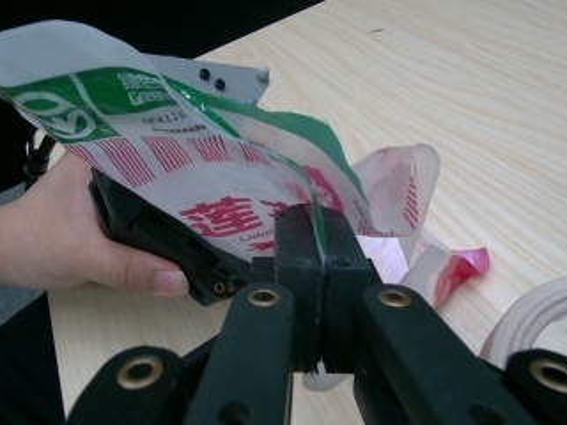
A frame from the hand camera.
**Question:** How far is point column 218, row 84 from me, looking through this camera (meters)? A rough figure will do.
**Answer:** 0.16 m

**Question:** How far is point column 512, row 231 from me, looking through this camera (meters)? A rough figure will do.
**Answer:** 0.24 m

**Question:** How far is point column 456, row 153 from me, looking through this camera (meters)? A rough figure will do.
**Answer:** 0.28 m

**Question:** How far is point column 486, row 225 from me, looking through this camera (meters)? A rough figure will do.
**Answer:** 0.24 m

